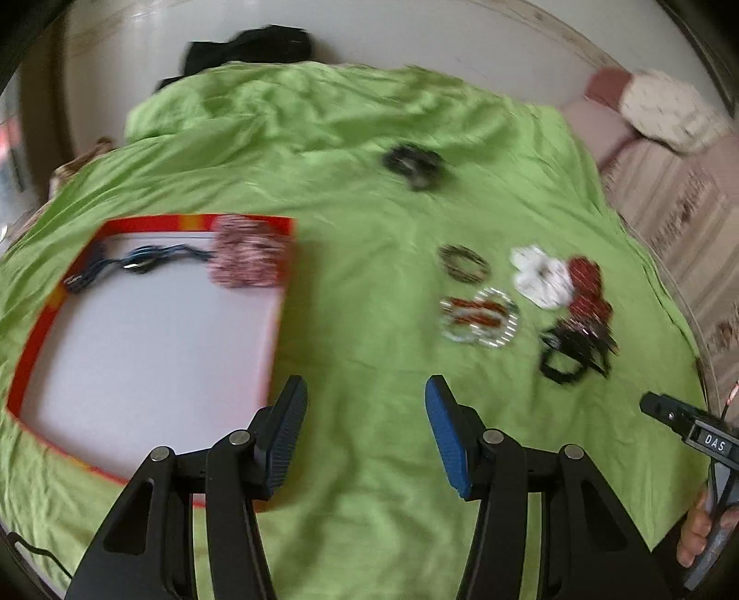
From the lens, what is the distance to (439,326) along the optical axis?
251 millimetres

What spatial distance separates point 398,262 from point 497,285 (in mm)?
120

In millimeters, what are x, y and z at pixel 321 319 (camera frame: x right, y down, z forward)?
(-38, 9, 234)

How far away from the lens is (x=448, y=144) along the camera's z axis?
1.498 feet

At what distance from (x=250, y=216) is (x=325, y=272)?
0.341 feet

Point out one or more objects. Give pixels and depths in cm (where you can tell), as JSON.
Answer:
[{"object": "white scrunchie", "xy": [539, 277], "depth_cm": 29.0}, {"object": "black cloth", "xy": [249, 49]}, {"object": "dark blue necklace", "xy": [139, 264]}, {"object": "dark beaded bracelet", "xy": [464, 264]}, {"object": "red-rimmed white tray", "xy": [152, 350], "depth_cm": 18.1}, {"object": "dark red scrunchie", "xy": [588, 288], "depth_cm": 26.3}]

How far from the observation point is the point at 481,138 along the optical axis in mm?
460

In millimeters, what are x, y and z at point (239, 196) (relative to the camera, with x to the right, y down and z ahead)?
(-176, -155, 343)

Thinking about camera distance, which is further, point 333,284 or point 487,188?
point 487,188

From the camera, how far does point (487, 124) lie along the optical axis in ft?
1.513

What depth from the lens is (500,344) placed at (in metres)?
0.250

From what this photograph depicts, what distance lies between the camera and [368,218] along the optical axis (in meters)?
0.340

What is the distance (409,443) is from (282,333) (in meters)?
0.128

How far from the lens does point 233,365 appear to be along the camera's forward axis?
192mm

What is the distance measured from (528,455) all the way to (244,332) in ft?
0.682

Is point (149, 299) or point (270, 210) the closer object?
point (149, 299)

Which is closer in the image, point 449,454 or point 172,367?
point 449,454

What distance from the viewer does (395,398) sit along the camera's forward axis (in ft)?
0.654
